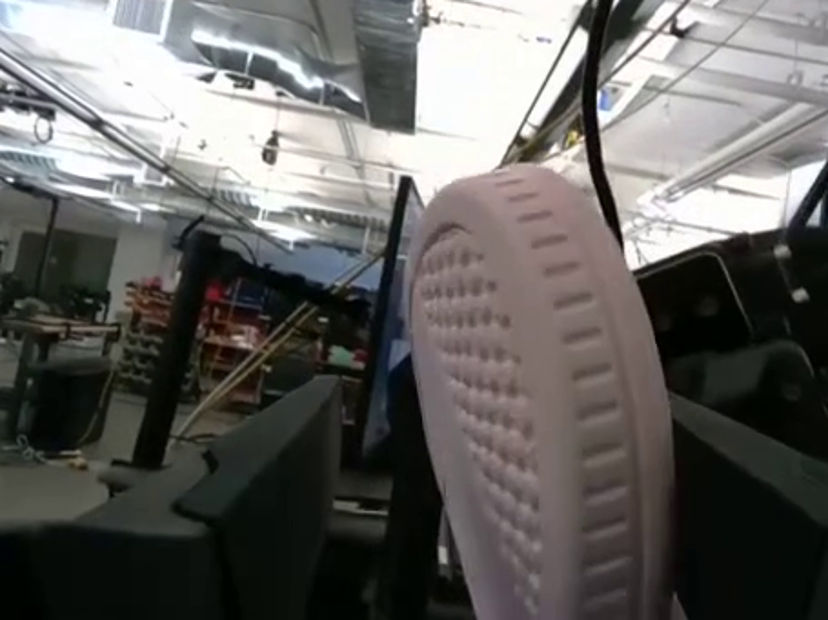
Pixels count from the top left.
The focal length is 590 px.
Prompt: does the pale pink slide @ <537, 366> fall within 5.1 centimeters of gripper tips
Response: Yep.

